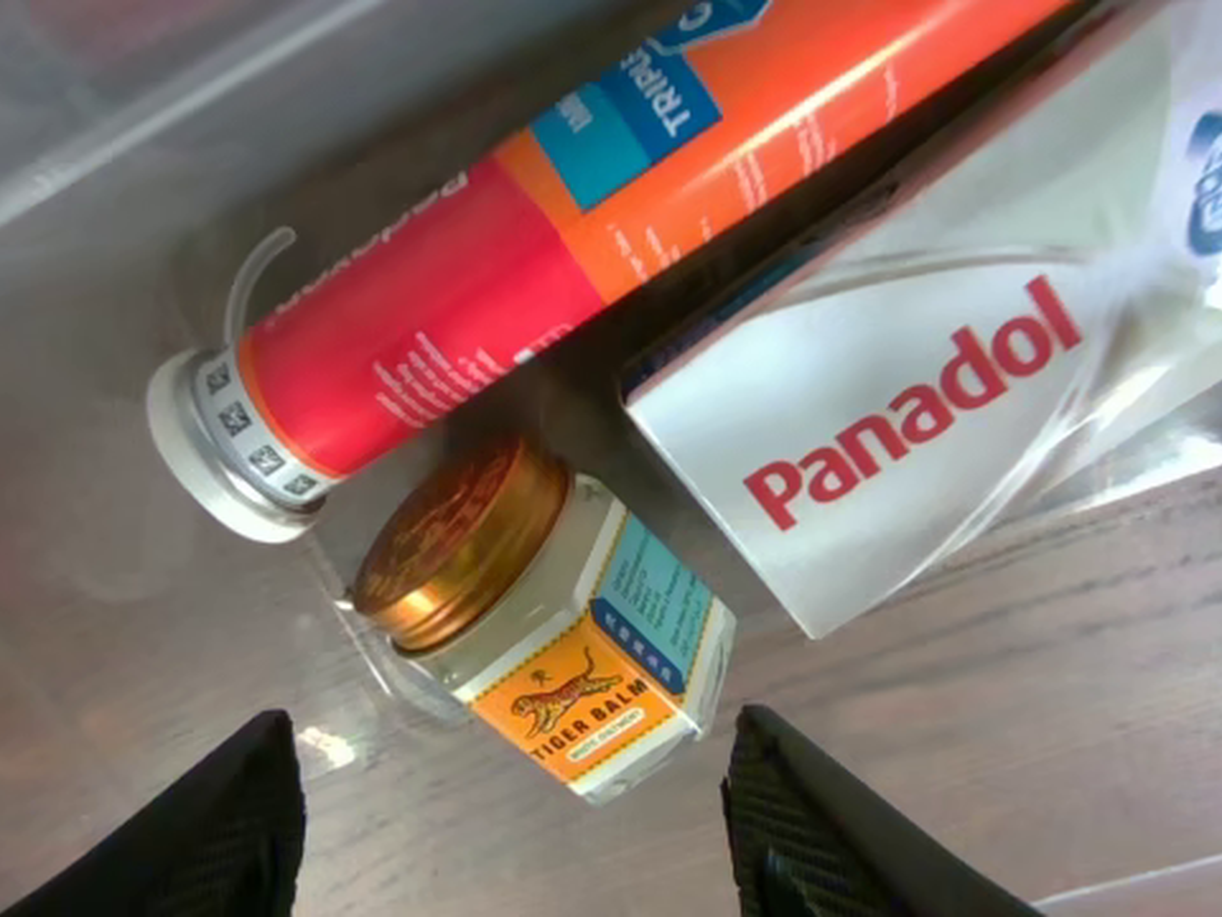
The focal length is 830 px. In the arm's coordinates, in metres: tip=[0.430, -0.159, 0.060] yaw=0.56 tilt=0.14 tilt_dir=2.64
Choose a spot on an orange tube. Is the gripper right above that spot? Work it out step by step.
Orange tube: at (647, 225)
Where the gripper would land: (525, 645)
Error right in the image ≈ 0.014 m
Error up in the image ≈ 0.056 m
Image right, in the arm's axes = (cos(yaw), sin(yaw)) = (cos(0.56), sin(0.56)) = (0.847, 0.531)
Image up, in the arm's axes = (-sin(yaw), cos(yaw)) = (-0.531, 0.847)
Move = error right * image right + error up * image up = 0.014 * (0.847, 0.531) + 0.056 * (-0.531, 0.847) = (-0.018, 0.055) m
Target = tip + move = (0.430, -0.159) + (-0.018, 0.055) = (0.412, -0.104) m
Length of the move = sqrt((-0.018)^2 + 0.055^2) = 0.058 m
Lined up (within 0.02 m)? 0.058 >= 0.02, so no
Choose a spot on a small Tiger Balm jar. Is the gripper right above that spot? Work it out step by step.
Small Tiger Balm jar: at (558, 625)
Where the gripper would land: (525, 645)
Error right in the image ≈ 0.004 m
Error up in the image ≈ 0.003 m
Image right, in the arm's axes = (cos(yaw), sin(yaw)) = (cos(0.56), sin(0.56)) = (0.847, 0.531)
Image up, in the arm's axes = (-sin(yaw), cos(yaw)) = (-0.531, 0.847)
Move = error right * image right + error up * image up = 0.004 * (0.847, 0.531) + 0.003 * (-0.531, 0.847) = (0.002, 0.005) m
Target = tip + move = (0.430, -0.159) + (0.002, 0.005) = (0.432, -0.154) m
Length of the move = sqrt(0.002^2 + 0.005^2) = 0.005 m
Lined up (within 0.02 m)? 0.005 < 0.02, so yes
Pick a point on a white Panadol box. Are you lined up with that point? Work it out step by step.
White Panadol box: at (927, 411)
Where the gripper would land: (525, 645)
Error right in the image ≈ 0.055 m
Error up in the image ≈ 0.032 m
Image right, in the arm's axes = (cos(yaw), sin(yaw)) = (cos(0.56), sin(0.56)) = (0.847, 0.531)
Image up, in the arm's axes = (-sin(yaw), cos(yaw)) = (-0.531, 0.847)
Move = error right * image right + error up * image up = 0.055 * (0.847, 0.531) + 0.032 * (-0.531, 0.847) = (0.030, 0.056) m
Target = tip + move = (0.430, -0.159) + (0.030, 0.056) = (0.460, -0.103) m
Length of the move = sqrt(0.030^2 + 0.056^2) = 0.064 m
Lined up (within 0.02 m)? 0.064 >= 0.02, so no
